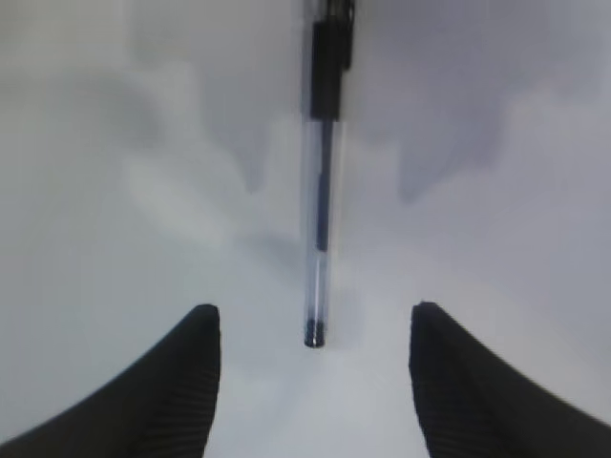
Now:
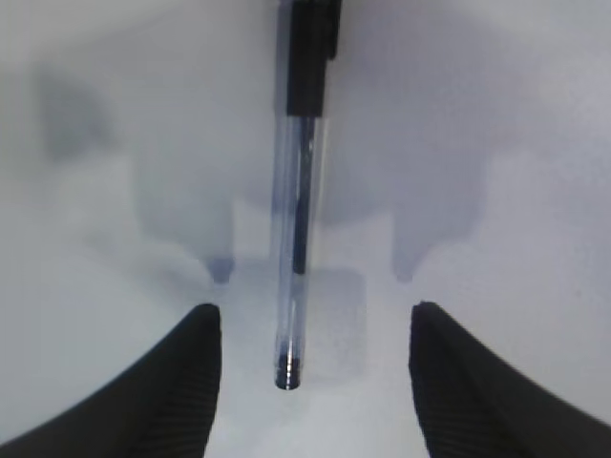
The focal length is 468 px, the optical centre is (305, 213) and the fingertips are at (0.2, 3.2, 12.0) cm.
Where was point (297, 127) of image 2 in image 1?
[318, 129]
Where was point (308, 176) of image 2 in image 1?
[328, 167]
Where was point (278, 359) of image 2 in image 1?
[306, 323]
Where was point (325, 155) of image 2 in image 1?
[344, 153]
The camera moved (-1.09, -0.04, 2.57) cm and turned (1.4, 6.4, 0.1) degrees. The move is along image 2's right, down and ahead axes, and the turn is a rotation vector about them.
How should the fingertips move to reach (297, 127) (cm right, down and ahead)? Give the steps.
In image 1: (318, 129)
Lens distortion: small
Corrected for the turn = (318, 129) rotated by (-1.4, -6.4, -0.1) degrees = (266, 141)
Disparity in x = 266 - 297 = -31 px
Pixels from centre = 266 - 305 = -39 px
Depth = (focal length * move right - pixels from centre * move ahead) / disparity = (468 * (-1.09) - (-39) * 2.57) / (-31) = (-510.12 - (-100.23)) / (-31) = -409.89 / (-31) = 13.2 cm
Right of the camera = (x - centre x) * depth / focal length = (297 - 305) * 13.2 / 468 = -0.2 cm
Down from the camera = (y - centre y) * depth / focal length = (127 - 213) * 13.2 / 468 = -2.4 cm
Offset = (right, down, depth) - fingertips = (-0.2, -2.4, 13.2) - (0.2, 3.2, 12.0) = (-0.4, -5.6, 1.2) cm
Would closing now pinch that exact spot? no
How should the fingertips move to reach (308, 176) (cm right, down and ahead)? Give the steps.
In image 1: (328, 167)
Lens distortion: small
Corrected for the turn = (328, 167) rotated by (-1.4, -6.4, -0.1) degrees = (276, 179)
Disparity in x = 276 - 308 = -32 px
Pixels from centre = 276 - 305 = -29 px
Depth = (focal length * move right - pixels from centre * move ahead) / disparity = (468 * (-1.09) - (-29) * 2.57) / (-32) = (-510.12 - (-74.53)) / (-32) = -435.59 / (-32) = 13.6 cm
Right of the camera = (x - centre x) * depth / focal length = (308 - 305) * 13.6 / 468 = 0.1 cm
Down from the camera = (y - centre y) * depth / focal length = (176 - 213) * 13.6 / 468 = -1.1 cm
Offset = (right, down, depth) - fingertips = (0.1, -1.1, 13.6) - (0.2, 3.2, 12.0) = (-0.1, -4.3, 1.6) cm
Would closing now pinch that exact spot? no
